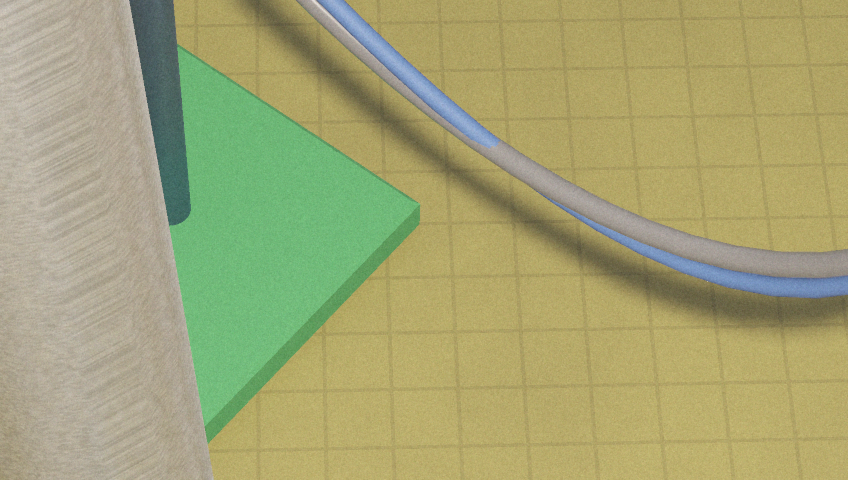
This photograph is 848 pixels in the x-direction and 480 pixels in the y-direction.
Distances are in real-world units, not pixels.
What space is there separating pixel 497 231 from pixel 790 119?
0.104 m

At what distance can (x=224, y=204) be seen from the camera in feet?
2.731

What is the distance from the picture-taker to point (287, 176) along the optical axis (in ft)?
2.751

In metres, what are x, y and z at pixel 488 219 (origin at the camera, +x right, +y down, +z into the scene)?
(0.020, -0.006, 0.849)

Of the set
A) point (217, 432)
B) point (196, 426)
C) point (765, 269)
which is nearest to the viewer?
point (196, 426)

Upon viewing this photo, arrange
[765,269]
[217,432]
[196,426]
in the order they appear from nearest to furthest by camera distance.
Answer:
1. [196,426]
2. [765,269]
3. [217,432]

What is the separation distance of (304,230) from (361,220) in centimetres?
1.8

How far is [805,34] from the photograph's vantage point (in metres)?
0.893

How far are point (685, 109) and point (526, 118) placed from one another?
0.051 metres

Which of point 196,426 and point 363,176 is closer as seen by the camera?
point 196,426

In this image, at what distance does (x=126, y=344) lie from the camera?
0.444 m

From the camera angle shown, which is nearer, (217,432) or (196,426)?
(196,426)

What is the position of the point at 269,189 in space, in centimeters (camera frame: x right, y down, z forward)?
(-4.7, -1.5, 83.6)

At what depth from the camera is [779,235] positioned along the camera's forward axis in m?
0.849

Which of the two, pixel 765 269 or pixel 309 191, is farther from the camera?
pixel 309 191

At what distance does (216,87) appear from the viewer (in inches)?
33.73

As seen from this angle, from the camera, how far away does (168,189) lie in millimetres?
812

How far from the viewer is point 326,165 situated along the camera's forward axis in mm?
841

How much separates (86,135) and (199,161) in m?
0.440

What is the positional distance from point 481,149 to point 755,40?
0.233 m

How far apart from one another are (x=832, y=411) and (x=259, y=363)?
17.0cm

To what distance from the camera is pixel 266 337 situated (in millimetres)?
806

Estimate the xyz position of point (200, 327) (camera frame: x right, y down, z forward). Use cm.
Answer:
(-6.6, 2.6, 80.8)
